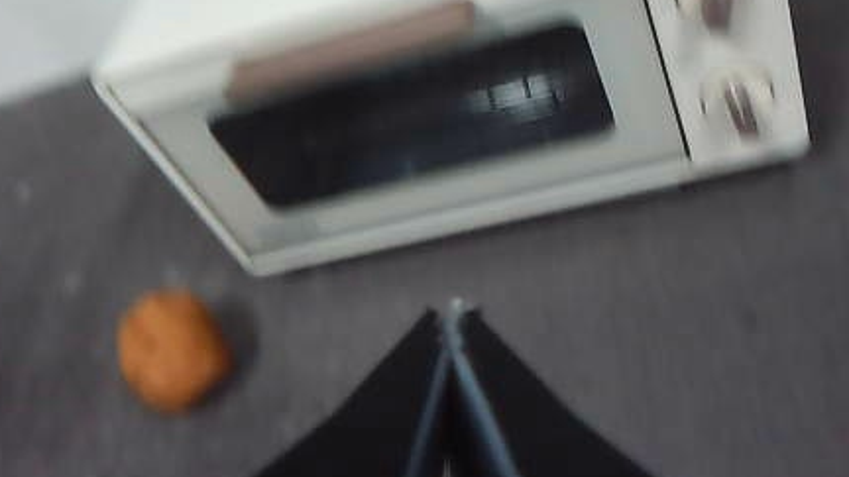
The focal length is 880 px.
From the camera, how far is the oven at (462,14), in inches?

around 16.6 inches

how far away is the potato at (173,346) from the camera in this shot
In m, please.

around 0.527 metres

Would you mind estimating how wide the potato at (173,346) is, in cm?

around 7.4 centimetres

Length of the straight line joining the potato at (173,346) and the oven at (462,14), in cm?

around 27.0 centimetres

